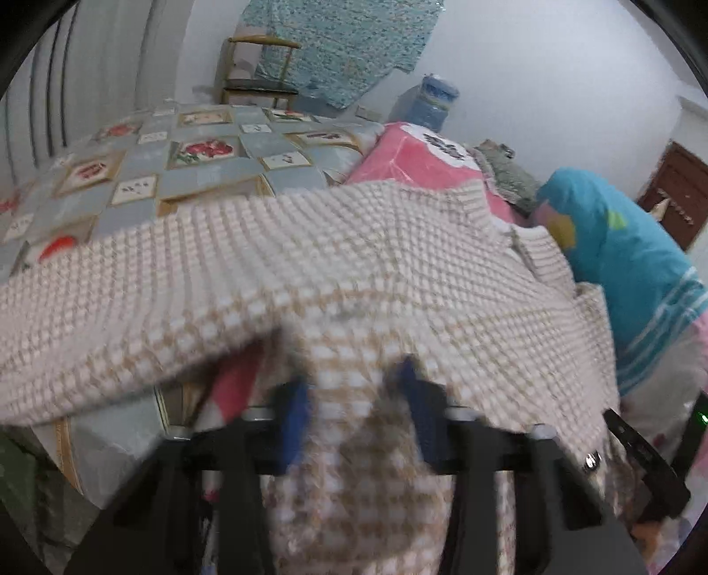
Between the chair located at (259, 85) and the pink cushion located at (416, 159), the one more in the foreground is the pink cushion.
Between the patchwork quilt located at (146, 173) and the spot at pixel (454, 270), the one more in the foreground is the spot at pixel (454, 270).
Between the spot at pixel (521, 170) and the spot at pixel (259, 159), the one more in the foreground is the spot at pixel (259, 159).
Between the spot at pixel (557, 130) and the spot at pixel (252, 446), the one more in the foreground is the spot at pixel (252, 446).
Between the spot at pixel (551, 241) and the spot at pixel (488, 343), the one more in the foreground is the spot at pixel (488, 343).
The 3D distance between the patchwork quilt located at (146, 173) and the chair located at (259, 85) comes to 139 centimetres.
